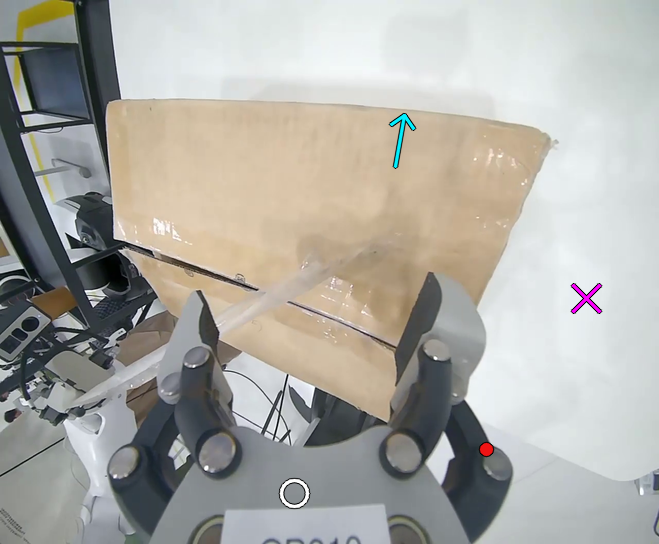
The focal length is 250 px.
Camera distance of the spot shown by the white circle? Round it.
about 2 inches
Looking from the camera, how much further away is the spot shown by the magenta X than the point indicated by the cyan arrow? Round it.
about 5 inches
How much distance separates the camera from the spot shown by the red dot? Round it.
about 3 inches
